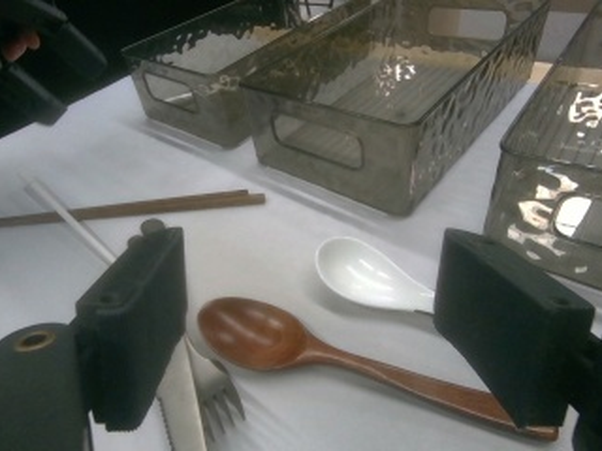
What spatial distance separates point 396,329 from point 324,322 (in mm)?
41

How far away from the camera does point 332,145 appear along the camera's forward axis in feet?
0.995

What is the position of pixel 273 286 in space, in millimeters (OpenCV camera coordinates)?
(-18, 40, 268)

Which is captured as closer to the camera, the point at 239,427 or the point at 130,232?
the point at 239,427

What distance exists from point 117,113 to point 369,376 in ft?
1.430

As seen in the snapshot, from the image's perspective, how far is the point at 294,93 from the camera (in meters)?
0.381

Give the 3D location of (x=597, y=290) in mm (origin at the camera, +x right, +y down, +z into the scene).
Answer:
(166, 36, 239)

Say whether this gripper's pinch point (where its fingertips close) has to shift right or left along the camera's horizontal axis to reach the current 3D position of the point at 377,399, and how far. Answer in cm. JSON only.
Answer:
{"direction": "right", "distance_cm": 3.7}

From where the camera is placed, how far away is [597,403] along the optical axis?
0.067 m

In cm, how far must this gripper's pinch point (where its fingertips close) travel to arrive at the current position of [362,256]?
15.2

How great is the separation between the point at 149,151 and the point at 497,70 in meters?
0.326

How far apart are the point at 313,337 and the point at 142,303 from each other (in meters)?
0.164

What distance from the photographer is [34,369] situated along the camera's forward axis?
5.7cm

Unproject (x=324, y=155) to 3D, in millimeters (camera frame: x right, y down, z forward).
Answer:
(17, -54, 314)

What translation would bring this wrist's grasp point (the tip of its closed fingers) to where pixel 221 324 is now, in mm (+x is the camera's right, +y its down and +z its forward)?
(-46, 49, 113)

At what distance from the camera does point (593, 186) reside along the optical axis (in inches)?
8.00

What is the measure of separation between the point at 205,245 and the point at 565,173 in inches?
8.88

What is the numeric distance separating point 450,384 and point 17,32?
0.379 meters

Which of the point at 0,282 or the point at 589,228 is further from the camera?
the point at 0,282

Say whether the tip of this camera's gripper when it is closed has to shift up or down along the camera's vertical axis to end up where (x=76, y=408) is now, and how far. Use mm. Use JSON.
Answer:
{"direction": "down", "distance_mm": 17}

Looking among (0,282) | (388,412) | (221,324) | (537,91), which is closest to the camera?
(388,412)

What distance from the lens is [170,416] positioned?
0.193 m

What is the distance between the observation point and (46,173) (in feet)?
1.331

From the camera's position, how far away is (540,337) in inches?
2.83

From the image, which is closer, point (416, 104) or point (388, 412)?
point (388, 412)

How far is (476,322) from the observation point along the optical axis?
0.289 feet

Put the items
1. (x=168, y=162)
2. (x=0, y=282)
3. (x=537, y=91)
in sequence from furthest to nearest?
(x=168, y=162), (x=0, y=282), (x=537, y=91)
